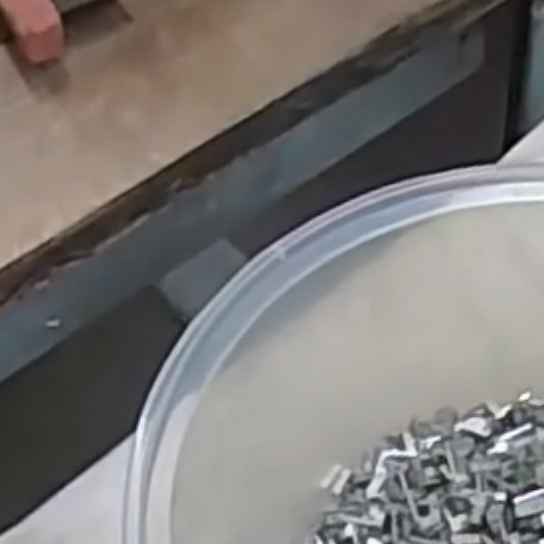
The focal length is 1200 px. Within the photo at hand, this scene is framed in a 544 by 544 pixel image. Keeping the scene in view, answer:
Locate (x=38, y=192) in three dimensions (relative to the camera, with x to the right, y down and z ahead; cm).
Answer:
(-6.2, -2.1, 31.7)

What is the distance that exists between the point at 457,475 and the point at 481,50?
19.7 cm

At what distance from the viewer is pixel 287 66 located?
332 mm

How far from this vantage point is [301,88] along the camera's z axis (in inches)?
13.00

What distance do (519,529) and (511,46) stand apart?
216 millimetres

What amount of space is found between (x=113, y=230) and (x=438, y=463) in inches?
4.25

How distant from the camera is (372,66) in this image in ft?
1.117

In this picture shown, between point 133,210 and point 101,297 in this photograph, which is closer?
point 133,210

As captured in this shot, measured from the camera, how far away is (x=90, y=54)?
345 millimetres

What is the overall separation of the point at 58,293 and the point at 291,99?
3.44 inches

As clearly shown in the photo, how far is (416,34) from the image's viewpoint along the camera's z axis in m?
0.344

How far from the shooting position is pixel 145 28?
0.350 metres

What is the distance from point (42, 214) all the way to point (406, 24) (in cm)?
11.7

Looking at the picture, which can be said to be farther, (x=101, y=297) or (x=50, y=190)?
(x=101, y=297)

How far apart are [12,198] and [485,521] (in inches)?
5.90

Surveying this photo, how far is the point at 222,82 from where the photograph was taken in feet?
1.091

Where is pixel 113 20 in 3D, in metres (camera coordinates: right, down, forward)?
(-0.047, -0.075, 0.356)

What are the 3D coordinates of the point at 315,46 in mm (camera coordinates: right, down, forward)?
(12, -64, 336)

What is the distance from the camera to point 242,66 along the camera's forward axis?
33.5cm

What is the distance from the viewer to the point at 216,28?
1.134 feet
